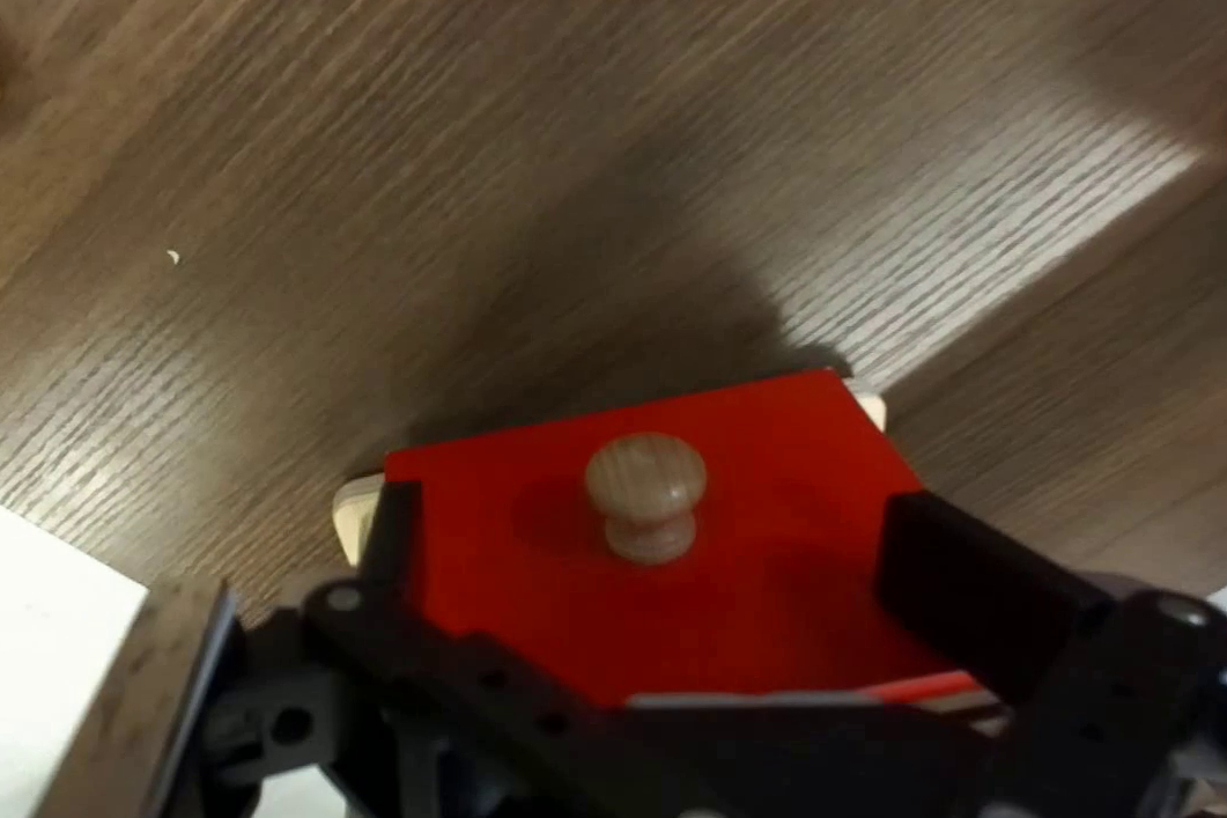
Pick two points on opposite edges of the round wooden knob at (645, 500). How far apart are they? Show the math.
True size ≈ 2.8 cm
Edges: (645, 433), (645, 565)
Size in the image = 565 − 433 = 132 px
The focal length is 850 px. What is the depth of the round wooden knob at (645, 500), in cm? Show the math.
Depth = focal length × true size / size in the image = 850 × 2.8 / 132 = 18.0 cm
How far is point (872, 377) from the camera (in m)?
0.24
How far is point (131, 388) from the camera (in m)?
0.22
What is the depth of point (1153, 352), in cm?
24.0
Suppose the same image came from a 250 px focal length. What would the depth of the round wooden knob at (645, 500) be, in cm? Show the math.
Depth = focal length × true size / size in the image = 250 × 2.8 / 132 = 5.3 cm
